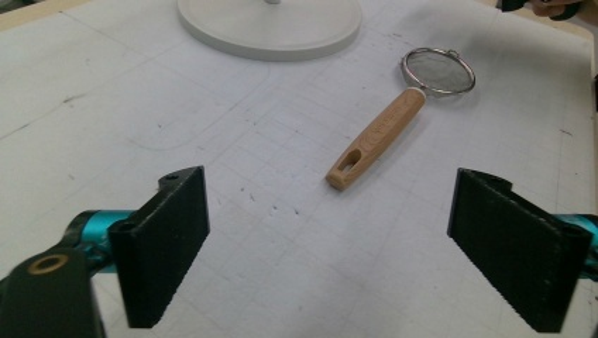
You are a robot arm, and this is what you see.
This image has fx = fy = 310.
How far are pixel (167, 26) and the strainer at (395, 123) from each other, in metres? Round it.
0.26 m
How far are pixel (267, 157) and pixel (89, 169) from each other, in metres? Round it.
0.12 m
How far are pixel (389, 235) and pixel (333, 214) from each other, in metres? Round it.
0.04 m
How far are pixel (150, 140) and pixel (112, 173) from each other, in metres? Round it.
0.04 m
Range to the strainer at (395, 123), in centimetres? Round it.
24 cm
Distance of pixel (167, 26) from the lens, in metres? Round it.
0.32 m
